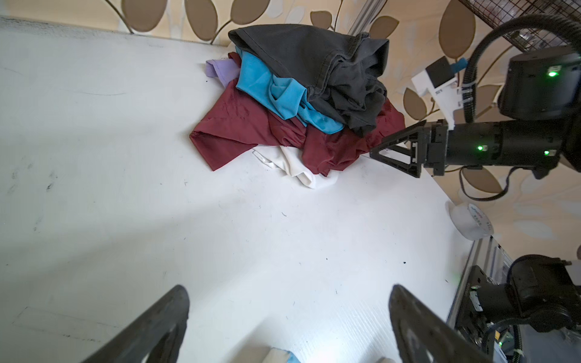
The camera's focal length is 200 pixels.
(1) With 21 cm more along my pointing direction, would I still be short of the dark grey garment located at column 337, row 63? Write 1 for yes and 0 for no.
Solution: 1
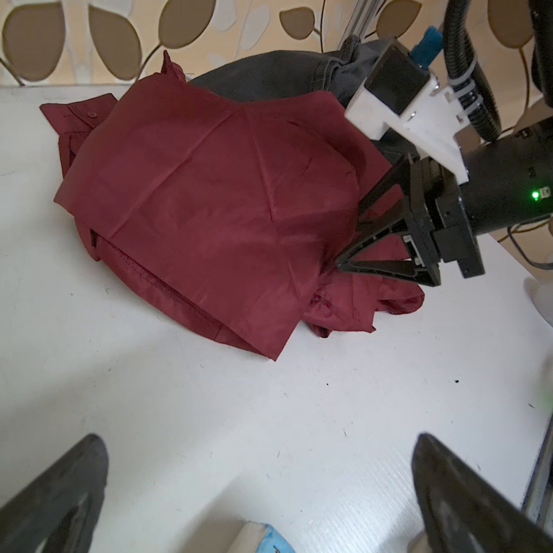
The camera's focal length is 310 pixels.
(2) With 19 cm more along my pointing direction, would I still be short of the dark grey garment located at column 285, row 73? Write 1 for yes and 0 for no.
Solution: 1
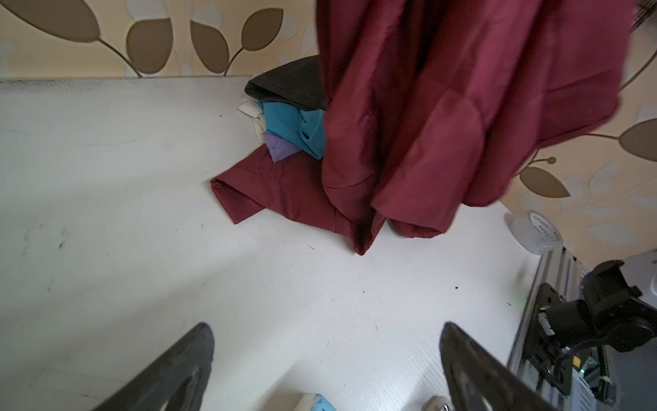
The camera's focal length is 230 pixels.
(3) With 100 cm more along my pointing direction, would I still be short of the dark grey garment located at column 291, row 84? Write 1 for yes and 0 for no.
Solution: 0
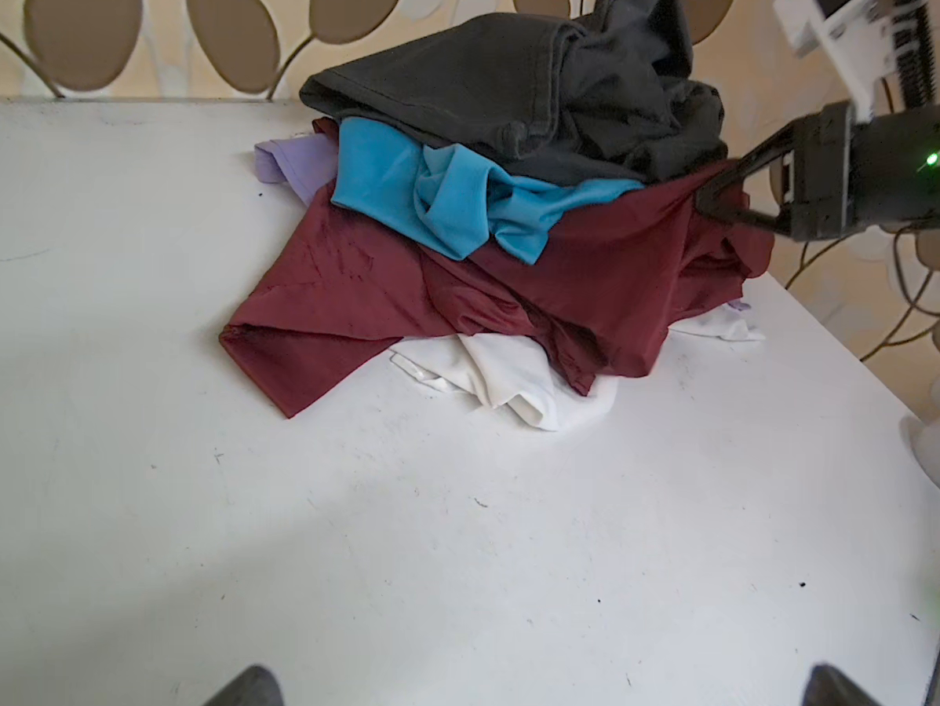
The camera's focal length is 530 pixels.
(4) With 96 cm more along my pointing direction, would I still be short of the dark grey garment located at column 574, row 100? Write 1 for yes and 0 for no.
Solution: 0
